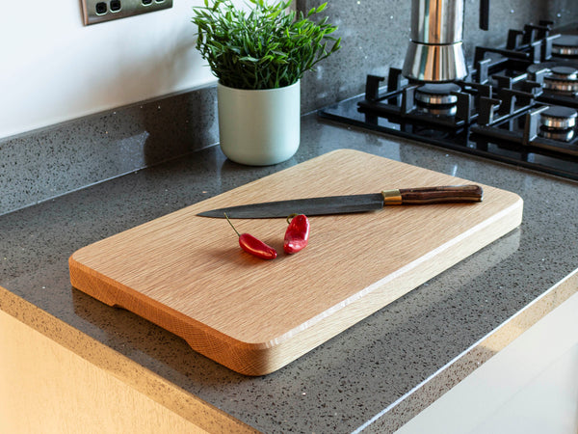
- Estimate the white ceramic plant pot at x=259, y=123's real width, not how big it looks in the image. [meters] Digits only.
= 0.11
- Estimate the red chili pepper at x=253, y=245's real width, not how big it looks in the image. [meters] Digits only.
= 0.02
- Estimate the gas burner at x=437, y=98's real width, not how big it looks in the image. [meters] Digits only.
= 0.07
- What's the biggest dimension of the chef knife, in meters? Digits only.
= 0.34
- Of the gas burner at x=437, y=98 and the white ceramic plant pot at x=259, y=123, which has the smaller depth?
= white ceramic plant pot
